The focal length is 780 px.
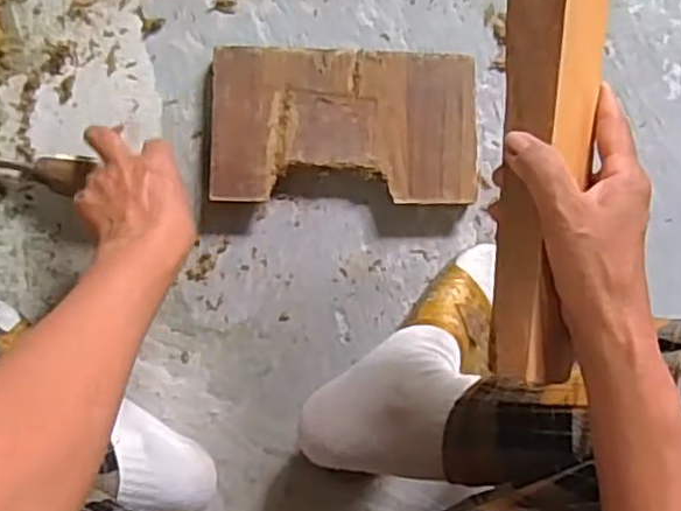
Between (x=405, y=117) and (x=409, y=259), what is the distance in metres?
0.118

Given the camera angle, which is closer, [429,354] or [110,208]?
[110,208]

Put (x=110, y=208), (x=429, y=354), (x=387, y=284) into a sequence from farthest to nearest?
(x=387, y=284) → (x=429, y=354) → (x=110, y=208)

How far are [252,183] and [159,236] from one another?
13.7 cm

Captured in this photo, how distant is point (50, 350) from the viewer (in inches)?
14.58

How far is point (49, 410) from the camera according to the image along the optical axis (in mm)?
342

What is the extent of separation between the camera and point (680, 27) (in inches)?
26.45

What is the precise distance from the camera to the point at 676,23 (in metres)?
0.670

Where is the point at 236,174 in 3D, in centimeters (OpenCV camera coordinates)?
(-8.2, -6.5, 60.5)

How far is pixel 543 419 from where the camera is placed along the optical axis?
0.474m

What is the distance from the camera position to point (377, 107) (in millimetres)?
619

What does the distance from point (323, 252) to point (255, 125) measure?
11.7 centimetres

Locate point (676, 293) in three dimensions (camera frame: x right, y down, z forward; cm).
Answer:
(29.3, 3.1, 68.1)

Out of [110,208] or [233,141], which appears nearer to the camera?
[110,208]

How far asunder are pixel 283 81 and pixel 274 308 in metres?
0.183

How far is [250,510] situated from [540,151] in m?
0.380

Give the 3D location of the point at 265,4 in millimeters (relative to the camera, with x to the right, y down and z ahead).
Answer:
(-62, -209, 627)

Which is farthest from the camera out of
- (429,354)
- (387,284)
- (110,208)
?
(387,284)

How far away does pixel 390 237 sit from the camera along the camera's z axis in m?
0.647

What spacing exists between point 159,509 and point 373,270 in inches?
9.61

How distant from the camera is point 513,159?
1.311 feet

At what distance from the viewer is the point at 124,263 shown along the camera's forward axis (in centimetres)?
44.8
